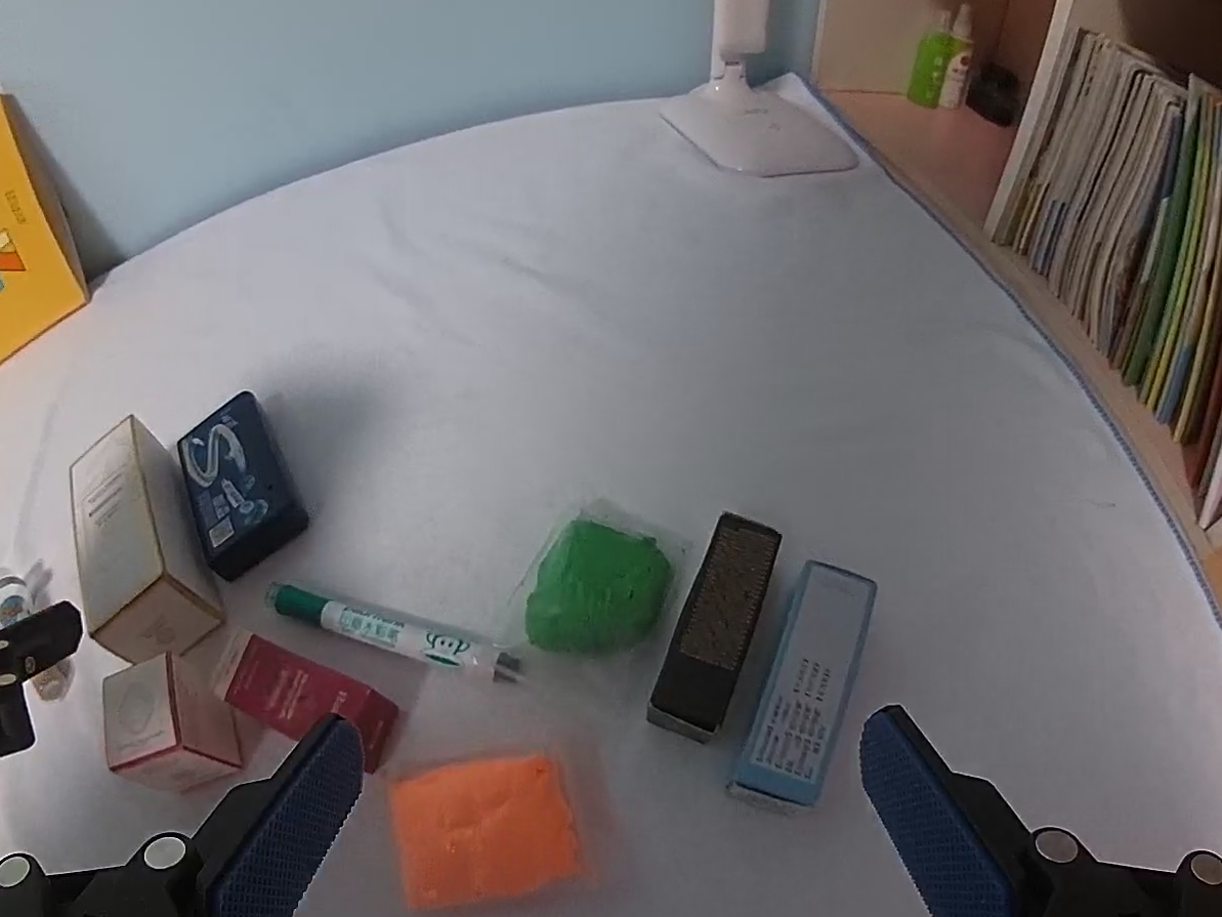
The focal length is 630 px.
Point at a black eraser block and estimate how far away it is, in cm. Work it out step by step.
Location: (716, 620)
Edges: (677, 733), (757, 521)
Apparent size = sqrt((757 - 677)^2 + (733 - 521)^2) = 227 px
Physical size ≈ 7.9 cm
Distance from the camera = focal length * physical size / apparent size = 630 * 7.9 / 227 = 21.9 cm
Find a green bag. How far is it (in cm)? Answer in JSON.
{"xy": [597, 584], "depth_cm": 22.6}
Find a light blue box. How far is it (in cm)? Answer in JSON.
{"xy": [802, 686], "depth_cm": 19.1}
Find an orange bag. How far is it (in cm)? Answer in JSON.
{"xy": [487, 825], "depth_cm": 18.7}
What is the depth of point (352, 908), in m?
0.187
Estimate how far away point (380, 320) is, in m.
0.317
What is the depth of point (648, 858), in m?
0.195
